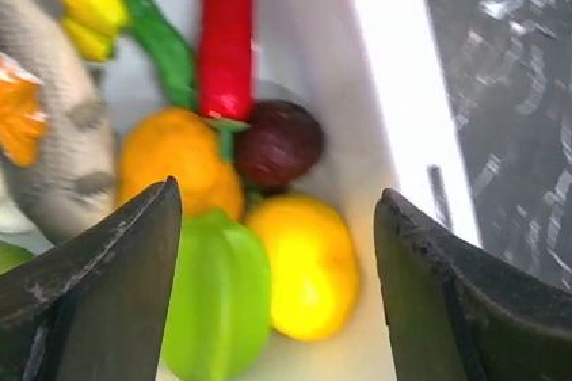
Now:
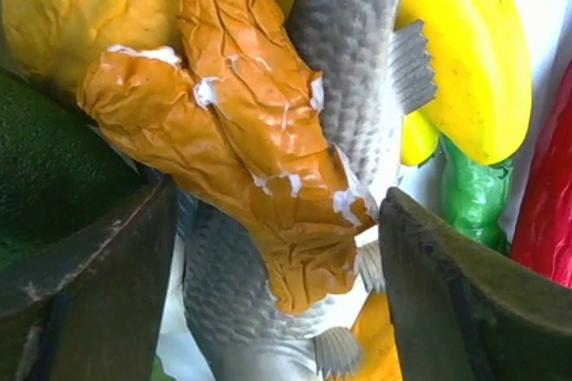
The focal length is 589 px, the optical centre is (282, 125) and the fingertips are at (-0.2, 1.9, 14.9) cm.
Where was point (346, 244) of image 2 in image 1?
[20, 98]
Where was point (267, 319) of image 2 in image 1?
[41, 174]
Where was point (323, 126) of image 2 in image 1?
out of view
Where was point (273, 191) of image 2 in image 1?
out of view
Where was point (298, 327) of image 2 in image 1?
[61, 172]
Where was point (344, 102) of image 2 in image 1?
[7, 24]
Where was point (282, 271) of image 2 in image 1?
out of view
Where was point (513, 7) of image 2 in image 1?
out of view
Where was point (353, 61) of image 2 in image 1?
out of view
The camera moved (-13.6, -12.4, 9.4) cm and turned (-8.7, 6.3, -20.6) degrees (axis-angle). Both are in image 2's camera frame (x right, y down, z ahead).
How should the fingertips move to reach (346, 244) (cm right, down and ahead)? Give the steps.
Match in image 1: (20, 98)
Lens distortion: small
Corrected for the turn = (20, 98) rotated by (8.7, -6.3, 20.6) degrees = (-25, -107)
Shift in x = -25 - 346 = -371 px
Pixels from centre = -25 - 282 = -307 px
Depth = (focal length · move right - pixels from centre · move ahead) / shift = (589 · (-13.6) - (-307) · 9.4) / (-371) = (-8010.4 - (-2885.8)) / (-371) = -5124.6 / (-371) = 13.8 cm
Right of the camera = (x - centre x) · depth / focal length = (346 - 282) · 13.8 / 589 = 1.5 cm
Down from the camera = (y - centre y) · depth / focal length = (244 - 125) · 13.8 / 589 = 2.8 cm
From the fingertips = (right, down, depth) - fingertips = (1.5, 2.8, 13.8) - (-0.2, 1.9, 14.9) = (1.7, 0.9, -1.1) cm
Would closing now pinch that exact spot? yes
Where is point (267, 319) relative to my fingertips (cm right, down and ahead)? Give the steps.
Match in image 1: (41, 174)
Lens distortion: small
Corrected for the turn = (41, 174) rotated by (8.7, -6.3, 20.6) degrees = (-26, -19)
Shift in y = -19 - 319 = -338 px
Pixels from centre = -19 - 125 = -144 px
Depth = (focal length · move down - pixels from centre · move ahead) / shift = (589 · (-12.4) - (-144) · 9.4) / (-338) = (-7303.6 - (-1353.6)) / (-338) = -5950 / (-338) = 17.6 cm
Right of the camera = (x - centre x) · depth / focal length = (267 - 282) · 17.6 / 589 = -0.4 cm
Down from the camera = (y - centre y) · depth / focal length = (319 - 125) · 17.6 / 589 = 5.8 cm
From the fingertips = (right, down, depth) - fingertips = (-0.4, 5.8, 17.6) - (-0.2, 1.9, 14.9) = (-0.2, 3.9, 2.7) cm
Would closing now pinch that exact spot? no
